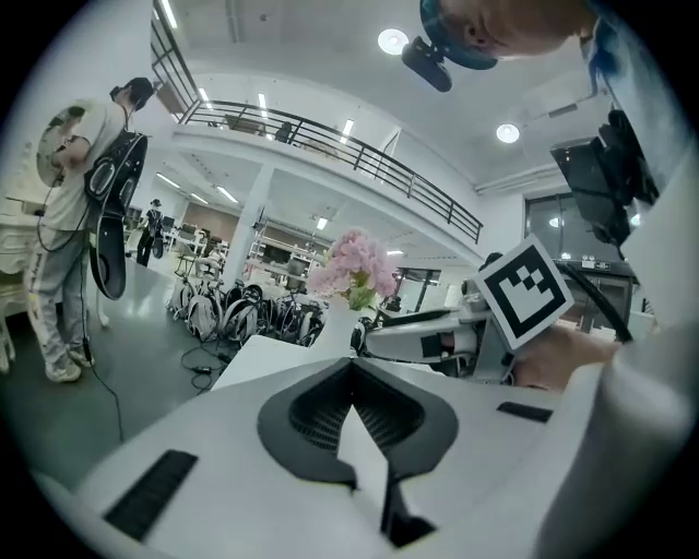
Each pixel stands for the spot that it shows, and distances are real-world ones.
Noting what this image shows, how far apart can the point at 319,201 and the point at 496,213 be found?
4.62 meters

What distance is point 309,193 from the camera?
3.06 metres

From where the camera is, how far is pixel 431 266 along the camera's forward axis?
513.4cm

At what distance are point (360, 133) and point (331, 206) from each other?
3074 mm

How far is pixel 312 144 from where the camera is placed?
2.60m

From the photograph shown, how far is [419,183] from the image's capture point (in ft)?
10.62

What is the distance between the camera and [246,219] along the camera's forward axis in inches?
87.63

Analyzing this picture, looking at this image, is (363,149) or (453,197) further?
(453,197)

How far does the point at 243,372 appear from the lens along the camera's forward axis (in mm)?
274

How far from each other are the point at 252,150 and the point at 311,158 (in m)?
1.03

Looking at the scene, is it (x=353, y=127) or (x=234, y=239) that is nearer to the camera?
(x=234, y=239)

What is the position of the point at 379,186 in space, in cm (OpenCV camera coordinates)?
(54.1, -165.1, 266.7)

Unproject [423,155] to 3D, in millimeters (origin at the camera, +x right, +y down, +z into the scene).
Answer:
(1809, -3021, 3263)

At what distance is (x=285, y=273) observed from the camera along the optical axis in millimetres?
2586

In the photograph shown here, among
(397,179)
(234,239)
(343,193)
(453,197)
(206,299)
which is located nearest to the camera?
(206,299)

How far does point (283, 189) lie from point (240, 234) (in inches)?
60.11

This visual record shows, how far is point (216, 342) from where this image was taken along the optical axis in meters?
1.22

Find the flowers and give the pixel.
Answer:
(354,268)
